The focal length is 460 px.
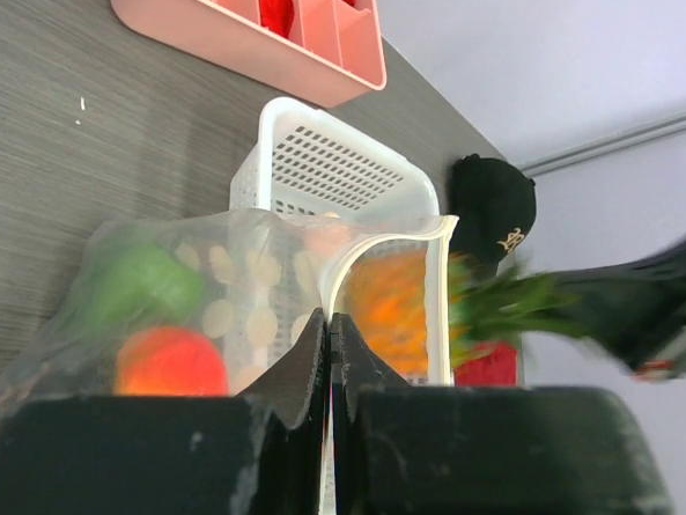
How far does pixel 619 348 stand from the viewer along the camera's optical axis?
1.010 feet

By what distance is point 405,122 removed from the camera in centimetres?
75.2

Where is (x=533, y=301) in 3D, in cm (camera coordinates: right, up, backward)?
(13.0, -3.0, -30.9)

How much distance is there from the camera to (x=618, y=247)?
895mm

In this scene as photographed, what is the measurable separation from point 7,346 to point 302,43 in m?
0.384

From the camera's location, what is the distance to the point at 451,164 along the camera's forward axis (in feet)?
2.782

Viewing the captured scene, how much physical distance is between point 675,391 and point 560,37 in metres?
0.624

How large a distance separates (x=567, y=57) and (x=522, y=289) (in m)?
0.641

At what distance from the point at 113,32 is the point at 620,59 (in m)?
0.782

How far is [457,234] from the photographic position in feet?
2.515

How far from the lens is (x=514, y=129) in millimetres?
968

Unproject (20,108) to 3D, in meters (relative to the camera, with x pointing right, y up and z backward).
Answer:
(-0.237, 0.109, -0.329)

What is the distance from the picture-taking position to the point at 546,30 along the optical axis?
2.377 feet

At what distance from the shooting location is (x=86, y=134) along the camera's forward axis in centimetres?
36.1

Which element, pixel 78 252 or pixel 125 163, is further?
pixel 125 163

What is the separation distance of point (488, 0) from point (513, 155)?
445 mm

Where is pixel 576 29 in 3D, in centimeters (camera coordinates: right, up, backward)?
(37.2, 36.3, -71.8)

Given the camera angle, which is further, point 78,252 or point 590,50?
point 590,50

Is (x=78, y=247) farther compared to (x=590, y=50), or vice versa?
(x=590, y=50)

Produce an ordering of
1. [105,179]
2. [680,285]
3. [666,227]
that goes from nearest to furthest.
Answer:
[680,285]
[105,179]
[666,227]

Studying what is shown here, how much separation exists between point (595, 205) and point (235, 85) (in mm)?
798

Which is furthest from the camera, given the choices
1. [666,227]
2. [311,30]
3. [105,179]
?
[666,227]

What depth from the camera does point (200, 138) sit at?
442mm
